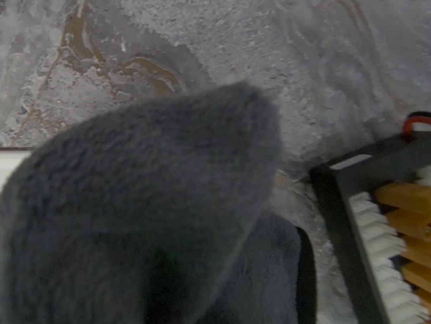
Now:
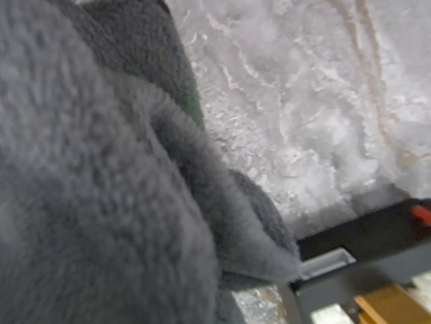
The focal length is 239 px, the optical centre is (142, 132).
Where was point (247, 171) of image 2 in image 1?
[300, 100]
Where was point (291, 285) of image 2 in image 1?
[340, 177]
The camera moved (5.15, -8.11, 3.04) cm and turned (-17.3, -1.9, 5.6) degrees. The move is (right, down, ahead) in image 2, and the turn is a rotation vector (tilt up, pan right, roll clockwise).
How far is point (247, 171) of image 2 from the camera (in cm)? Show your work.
Same point in image 1: (300, 100)
Lens distortion: small
With the camera's turn undone = (300, 100) rotated by (17.3, 1.9, -5.6) degrees = (321, 1)
Disparity in y = 1 - 171 = -170 px
Pixels from centre = 1 - 132 = -131 px
Depth = (focal length · move down - pixels from centre · move ahead) / disparity = (239 · (-8.11) - (-131) · 3.04) / (-170) = (-1938.29 - (-398.24)) / (-170) = -1540.05 / (-170) = 9.1 cm
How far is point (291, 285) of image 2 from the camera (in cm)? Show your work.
Same point in image 1: (340, 177)
Lens distortion: small, but non-square pixels can throw off triangulation
Estimated depth ≈ 9.2 cm
